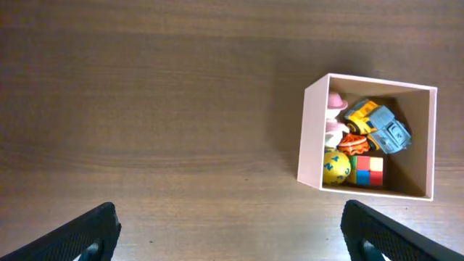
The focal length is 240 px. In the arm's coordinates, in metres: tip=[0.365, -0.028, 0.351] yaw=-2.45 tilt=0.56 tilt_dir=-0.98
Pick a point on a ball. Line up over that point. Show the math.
Ball: pixel (337, 166)
Where the gripper would land: (219, 167)
Gap right in the picture ~ 0.203 m
Gap up in the picture ~ 0.006 m
Picture right, in the arm's axes = (cos(yaw), sin(yaw)) = (cos(-2.45), sin(-2.45)) = (-0.770, -0.638)
Picture up, in the arm's axes = (-sin(yaw), cos(yaw)) = (0.638, -0.770)
Move = gap right * picture right + gap up * picture up = 0.203 * (-0.770, -0.638) + 0.006 * (0.638, -0.770) = (-0.152, -0.134) m
Target = tip + move = (0.365, -0.028) + (-0.152, -0.134) = (0.213, -0.162) m
Distance to move = sqrt((-0.152)**2 + (-0.134)**2) = 0.203 m
Lined up before moving (within 0.02 m)? 0.203 >= 0.02, so no
